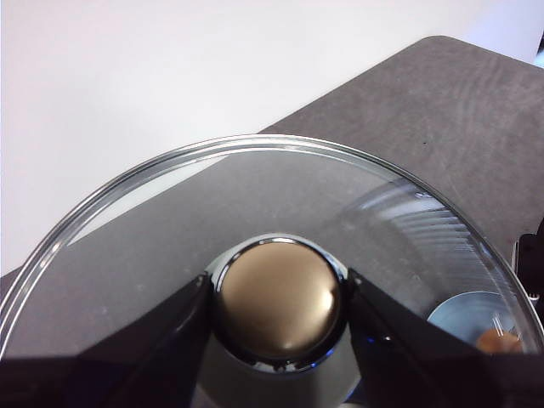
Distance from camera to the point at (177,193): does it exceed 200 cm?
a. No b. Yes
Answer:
a.
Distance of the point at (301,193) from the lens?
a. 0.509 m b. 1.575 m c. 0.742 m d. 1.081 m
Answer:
c.
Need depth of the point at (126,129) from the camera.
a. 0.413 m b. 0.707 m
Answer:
b.
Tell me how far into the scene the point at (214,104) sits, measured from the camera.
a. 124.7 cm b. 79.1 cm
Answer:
b.
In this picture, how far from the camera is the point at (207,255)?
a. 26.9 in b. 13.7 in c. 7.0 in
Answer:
a.
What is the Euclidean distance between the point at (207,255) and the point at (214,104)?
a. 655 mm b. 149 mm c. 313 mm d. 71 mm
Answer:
c.
